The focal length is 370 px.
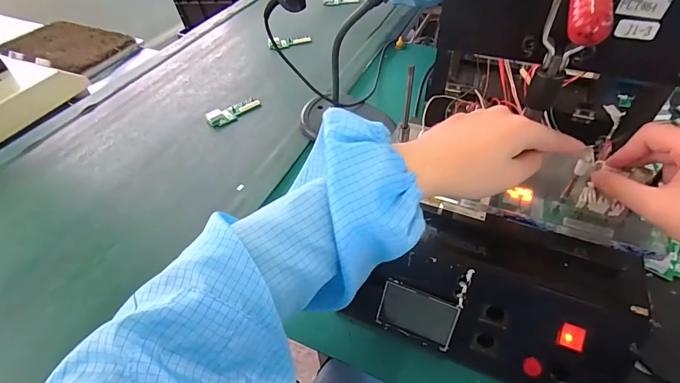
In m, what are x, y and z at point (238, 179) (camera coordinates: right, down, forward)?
(-0.153, -0.018, 0.549)

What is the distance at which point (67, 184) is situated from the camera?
54.7 centimetres

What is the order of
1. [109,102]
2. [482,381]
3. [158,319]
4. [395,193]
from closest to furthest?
[158,319], [395,193], [482,381], [109,102]

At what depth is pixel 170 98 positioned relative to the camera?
715 mm

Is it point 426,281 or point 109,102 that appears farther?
point 109,102

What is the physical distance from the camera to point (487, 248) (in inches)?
13.62

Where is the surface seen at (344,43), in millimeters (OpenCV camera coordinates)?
(11, -324, 803)

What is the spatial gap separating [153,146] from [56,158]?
0.157 metres

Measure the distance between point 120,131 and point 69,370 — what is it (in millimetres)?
562

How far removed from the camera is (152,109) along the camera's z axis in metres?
0.695

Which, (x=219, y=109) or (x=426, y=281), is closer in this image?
(x=426, y=281)

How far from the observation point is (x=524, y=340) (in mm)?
331

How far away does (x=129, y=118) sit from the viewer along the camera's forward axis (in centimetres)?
68.3

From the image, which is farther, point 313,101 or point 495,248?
point 313,101

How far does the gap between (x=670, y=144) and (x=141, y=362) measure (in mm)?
358

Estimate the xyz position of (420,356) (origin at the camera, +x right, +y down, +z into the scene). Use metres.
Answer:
(0.080, 0.163, 0.363)

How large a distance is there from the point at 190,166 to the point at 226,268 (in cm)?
40.1

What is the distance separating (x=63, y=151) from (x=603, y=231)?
0.768 metres

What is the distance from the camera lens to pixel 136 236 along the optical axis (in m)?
0.482

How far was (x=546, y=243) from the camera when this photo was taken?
34.0 cm

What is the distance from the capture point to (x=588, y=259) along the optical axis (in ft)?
1.075

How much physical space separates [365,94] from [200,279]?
0.551 metres

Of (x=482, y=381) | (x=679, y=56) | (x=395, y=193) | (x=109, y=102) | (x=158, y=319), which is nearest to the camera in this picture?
(x=158, y=319)
